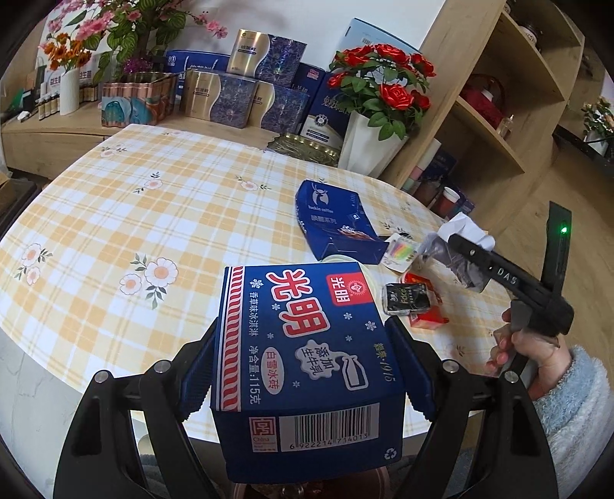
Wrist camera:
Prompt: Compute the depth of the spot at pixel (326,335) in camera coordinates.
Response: 9.8 cm

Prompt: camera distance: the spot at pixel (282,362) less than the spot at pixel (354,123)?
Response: yes

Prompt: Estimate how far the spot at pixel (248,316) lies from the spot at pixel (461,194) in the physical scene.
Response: 95.5 cm

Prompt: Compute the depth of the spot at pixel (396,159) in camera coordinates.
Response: 62.7 cm

